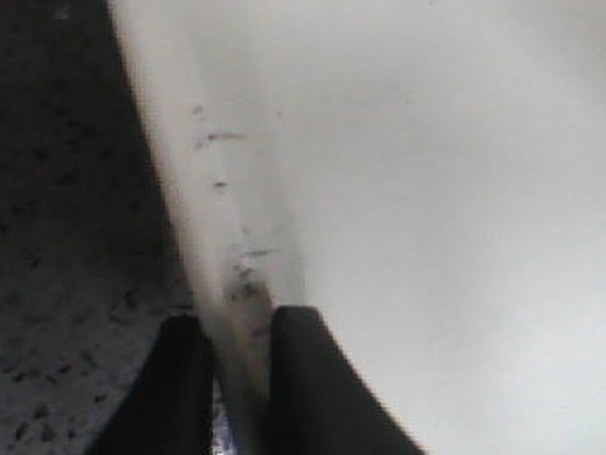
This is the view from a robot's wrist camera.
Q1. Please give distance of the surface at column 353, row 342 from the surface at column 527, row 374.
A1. ~3.4 cm

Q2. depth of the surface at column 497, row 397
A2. ~15.7 cm

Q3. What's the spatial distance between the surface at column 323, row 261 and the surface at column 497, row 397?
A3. ~4.1 cm

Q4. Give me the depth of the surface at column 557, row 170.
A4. ~15.3 cm

